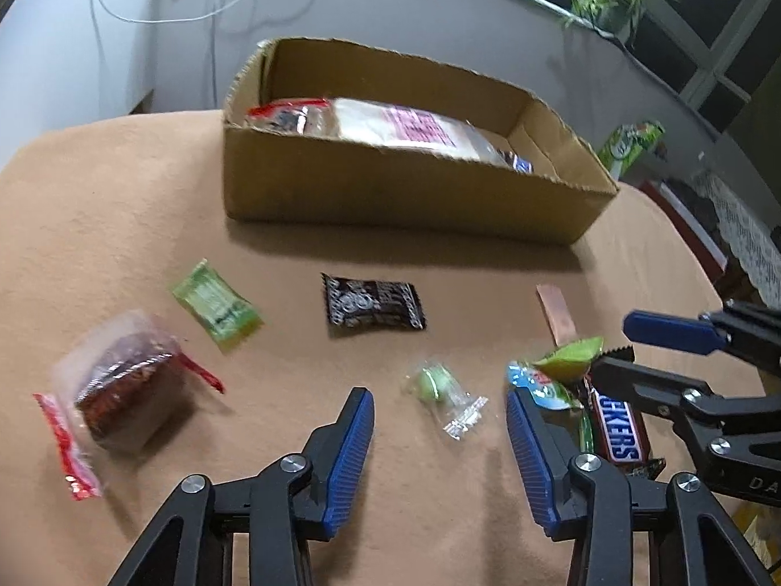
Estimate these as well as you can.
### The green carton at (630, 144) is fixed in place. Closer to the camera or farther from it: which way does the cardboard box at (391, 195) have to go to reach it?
Farther.

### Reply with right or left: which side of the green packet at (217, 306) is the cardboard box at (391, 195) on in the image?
Right.

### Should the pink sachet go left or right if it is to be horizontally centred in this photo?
Left.

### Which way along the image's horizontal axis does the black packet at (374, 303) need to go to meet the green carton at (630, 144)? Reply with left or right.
Right.

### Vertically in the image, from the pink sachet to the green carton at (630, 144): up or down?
Up.

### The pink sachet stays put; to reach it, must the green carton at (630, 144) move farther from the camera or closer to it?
Closer.

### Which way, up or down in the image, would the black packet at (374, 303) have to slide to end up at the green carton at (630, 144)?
Up.

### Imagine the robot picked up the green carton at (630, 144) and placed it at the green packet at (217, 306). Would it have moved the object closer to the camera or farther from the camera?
Closer.

